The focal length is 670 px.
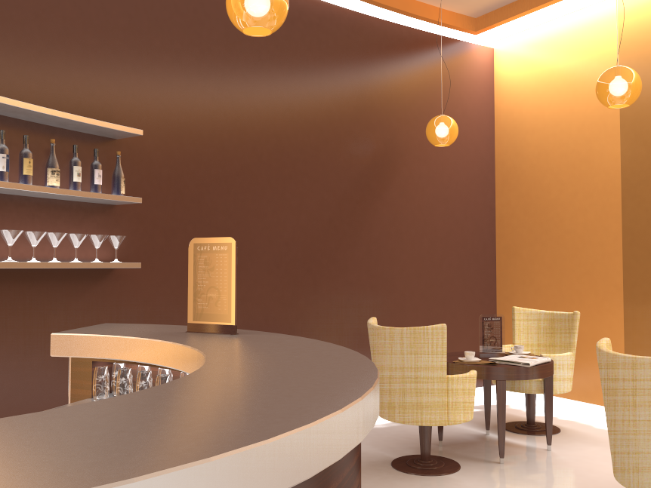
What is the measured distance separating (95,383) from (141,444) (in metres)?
1.82

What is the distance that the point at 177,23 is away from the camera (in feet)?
16.2

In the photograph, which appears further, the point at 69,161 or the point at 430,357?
the point at 430,357

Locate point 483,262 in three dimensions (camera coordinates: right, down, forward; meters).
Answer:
(1.70, 0.20, 7.23)

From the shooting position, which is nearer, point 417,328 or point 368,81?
point 417,328

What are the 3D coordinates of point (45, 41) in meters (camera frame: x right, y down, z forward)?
(-1.70, -1.23, 4.04)

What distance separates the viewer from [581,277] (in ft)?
21.0

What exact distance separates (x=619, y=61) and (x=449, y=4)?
1.71m

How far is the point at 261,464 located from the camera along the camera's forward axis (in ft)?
3.66

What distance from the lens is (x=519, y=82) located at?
23.2 ft

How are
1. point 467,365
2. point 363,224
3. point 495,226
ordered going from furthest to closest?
1. point 495,226
2. point 363,224
3. point 467,365

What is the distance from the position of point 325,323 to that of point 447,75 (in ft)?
9.78

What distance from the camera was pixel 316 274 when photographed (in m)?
5.93

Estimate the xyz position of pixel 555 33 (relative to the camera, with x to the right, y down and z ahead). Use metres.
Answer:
(2.31, -2.12, 6.71)

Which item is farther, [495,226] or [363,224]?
[495,226]

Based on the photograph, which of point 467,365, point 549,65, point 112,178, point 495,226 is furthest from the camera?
point 495,226

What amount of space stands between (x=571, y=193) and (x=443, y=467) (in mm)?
3199

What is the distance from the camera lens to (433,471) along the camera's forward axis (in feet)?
14.8

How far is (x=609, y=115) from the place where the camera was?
243 inches

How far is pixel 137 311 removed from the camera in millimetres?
4619

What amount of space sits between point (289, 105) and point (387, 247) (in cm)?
168

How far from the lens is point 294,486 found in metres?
1.20

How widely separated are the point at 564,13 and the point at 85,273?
514cm
